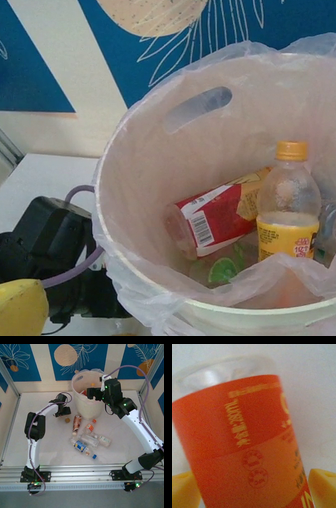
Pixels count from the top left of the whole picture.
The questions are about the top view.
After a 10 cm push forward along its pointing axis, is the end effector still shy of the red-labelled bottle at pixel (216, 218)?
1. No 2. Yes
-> 2.
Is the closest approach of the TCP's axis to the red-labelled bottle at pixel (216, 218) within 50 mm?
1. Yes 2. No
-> 2.
